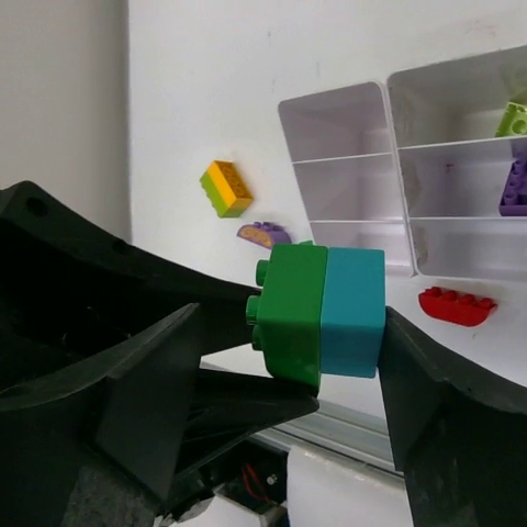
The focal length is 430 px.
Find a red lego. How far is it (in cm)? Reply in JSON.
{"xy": [451, 306], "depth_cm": 37.8}
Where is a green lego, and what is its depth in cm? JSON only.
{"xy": [286, 313], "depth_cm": 13.1}
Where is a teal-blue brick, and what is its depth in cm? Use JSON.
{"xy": [354, 315], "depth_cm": 13.0}
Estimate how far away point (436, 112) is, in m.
0.36
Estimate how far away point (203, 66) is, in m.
0.59
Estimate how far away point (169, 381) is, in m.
0.12
